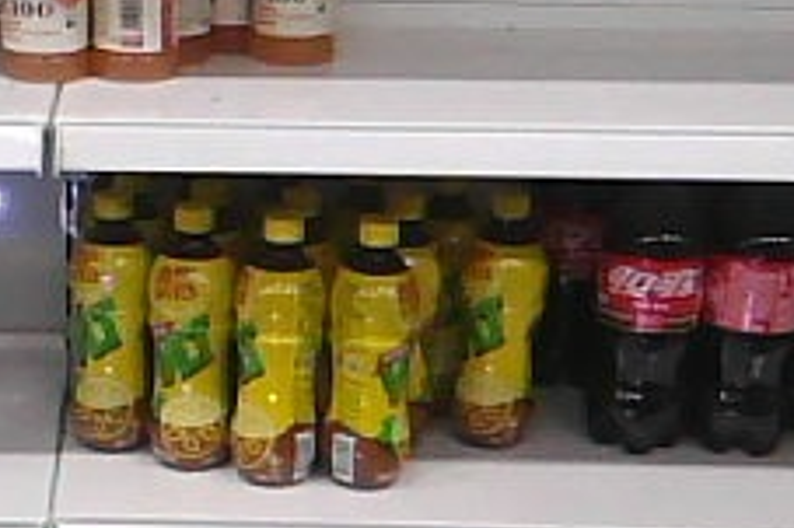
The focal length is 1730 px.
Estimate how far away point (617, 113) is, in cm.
117.7
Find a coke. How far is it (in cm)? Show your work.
Pixel: (655, 232)
Opposite edges: (600, 316), (698, 322)
Apparent span = √((698 − 600)² + (322 − 316)²) = 98 px
Real span ≈ 7.3 cm
Depth = focal length × real span / apparent span = 1730 × 7.3 / 98 = 128.9 cm
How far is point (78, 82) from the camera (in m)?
1.25
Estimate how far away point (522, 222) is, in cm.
132.0
